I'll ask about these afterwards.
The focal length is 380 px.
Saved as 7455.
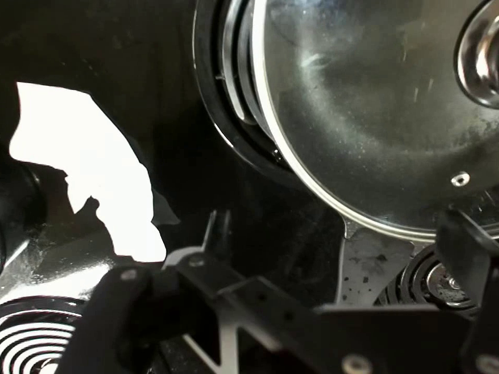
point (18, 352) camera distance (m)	0.45
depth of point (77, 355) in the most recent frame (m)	0.08
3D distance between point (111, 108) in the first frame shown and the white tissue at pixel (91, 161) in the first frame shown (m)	0.05
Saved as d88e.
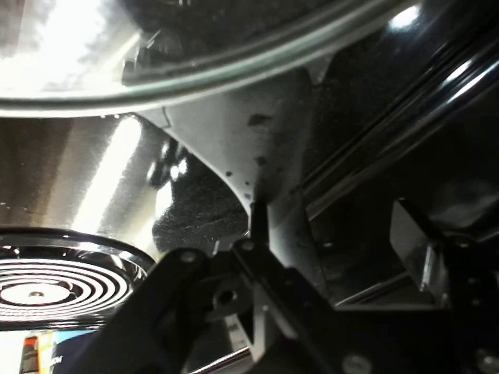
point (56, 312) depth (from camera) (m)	0.46
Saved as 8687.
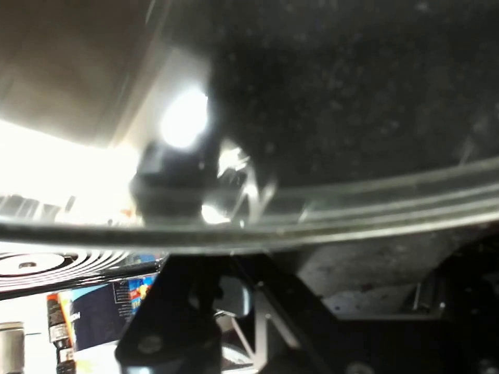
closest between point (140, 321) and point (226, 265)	point (140, 321)
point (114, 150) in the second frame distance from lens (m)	0.25
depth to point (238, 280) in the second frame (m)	0.11
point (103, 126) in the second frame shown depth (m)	0.23
